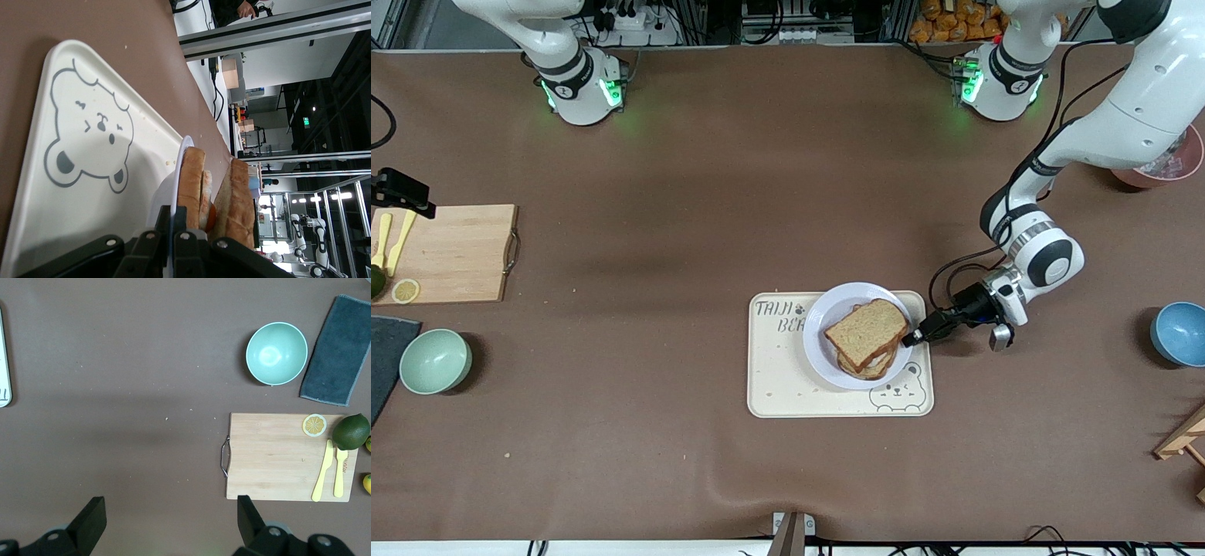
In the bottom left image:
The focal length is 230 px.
The spot at pixel (240,427) is at a depth of 56 cm.
The camera sees the spot at pixel (35,334) at a depth of 54 cm.
The spot at pixel (240,427) lies at a distance from the cutting board at (286,456) of about 14 cm.
The real-world distance between the spot at pixel (162,435) and the spot at pixel (48,365) is approximately 34 cm.
Looking through the camera, the cutting board at (286,456) is about 58 cm away.
